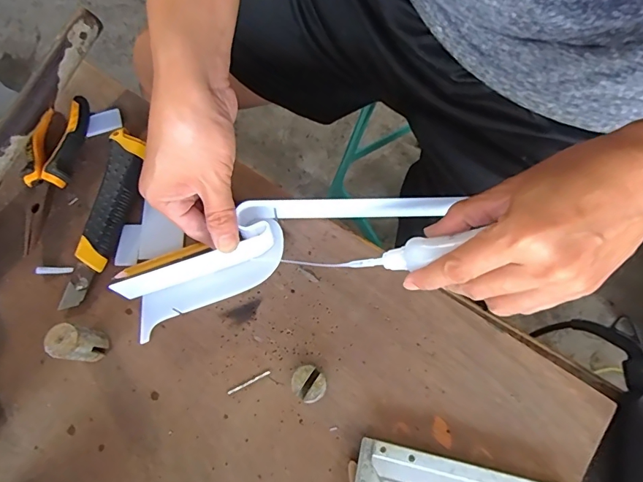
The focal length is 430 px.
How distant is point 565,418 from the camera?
1.094 ft

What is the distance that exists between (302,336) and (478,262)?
0.513 ft

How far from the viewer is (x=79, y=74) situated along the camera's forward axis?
404mm

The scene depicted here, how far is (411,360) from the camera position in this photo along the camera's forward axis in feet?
1.145

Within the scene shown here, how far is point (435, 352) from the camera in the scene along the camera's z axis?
1.152 feet

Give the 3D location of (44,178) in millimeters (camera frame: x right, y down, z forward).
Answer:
(-252, -57, 377)

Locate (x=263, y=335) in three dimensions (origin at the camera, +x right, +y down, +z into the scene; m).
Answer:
(-0.049, 0.078, 0.355)

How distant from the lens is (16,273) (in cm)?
36.1

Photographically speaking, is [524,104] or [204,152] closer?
[204,152]

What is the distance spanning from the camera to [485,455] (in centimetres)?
32.4

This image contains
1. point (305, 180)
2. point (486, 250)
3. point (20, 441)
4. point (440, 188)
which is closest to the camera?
point (486, 250)

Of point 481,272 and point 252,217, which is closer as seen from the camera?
point 481,272

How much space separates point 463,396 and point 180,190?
0.268 m

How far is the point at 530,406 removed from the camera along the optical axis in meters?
0.337

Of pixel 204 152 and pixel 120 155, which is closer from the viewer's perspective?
pixel 204 152

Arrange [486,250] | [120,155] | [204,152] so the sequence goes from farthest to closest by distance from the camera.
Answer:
1. [120,155]
2. [204,152]
3. [486,250]

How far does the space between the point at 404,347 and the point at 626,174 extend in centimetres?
19.1

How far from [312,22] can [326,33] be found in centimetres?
2.0

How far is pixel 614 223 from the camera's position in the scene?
0.819 ft

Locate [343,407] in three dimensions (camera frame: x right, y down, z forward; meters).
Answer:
(0.016, 0.130, 0.337)

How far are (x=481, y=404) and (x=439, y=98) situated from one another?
28.8 centimetres

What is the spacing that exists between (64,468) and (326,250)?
26.6cm

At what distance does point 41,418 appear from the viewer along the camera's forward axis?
327 mm
